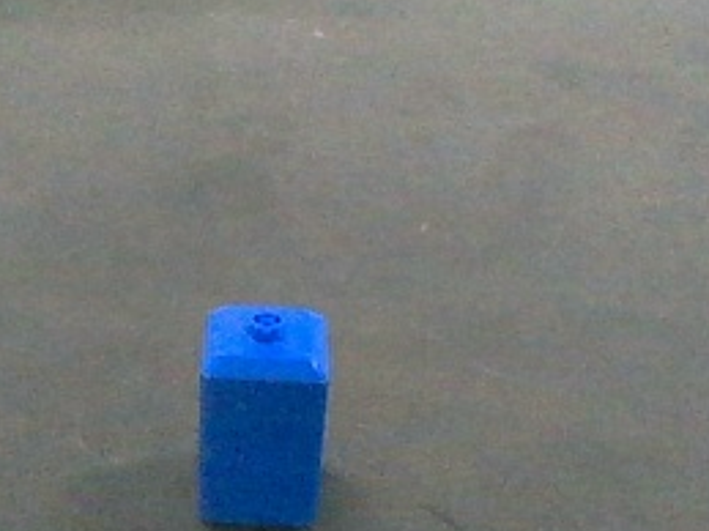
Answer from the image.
### What's the camera's distance to the spot at column 428, row 135?
Around 32.0 in.

### What's the camera's distance to the spot at column 537, row 296?
Around 23.6 in.

### What's the camera's distance to the block located at column 264, row 414?
Around 15.2 in.

### What's the camera's distance to the spot at column 557, row 351?
Around 21.6 in.

### What's the camera's distance to the spot at column 67, row 242?
Around 24.0 in.

### What's the camera's distance to the spot at column 458, row 86?
Around 36.2 in.

